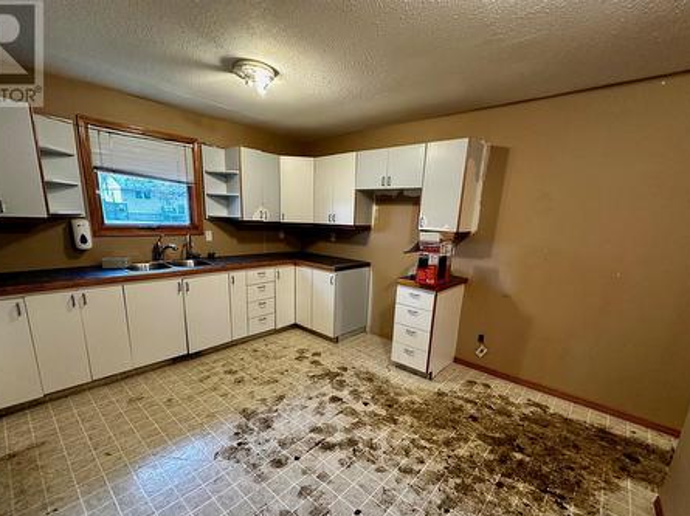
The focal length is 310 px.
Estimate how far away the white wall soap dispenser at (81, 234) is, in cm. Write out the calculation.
Edge pixels: (79, 217), (84, 251)
Physical size ≈ 28.9 cm
Size in the image = sqrt((84 - 79)^2 + (251 - 217)^2) = 34 px
Distance = focal length * physical size / size in the image = 310 * 28.9 / 34 = 263.5 cm
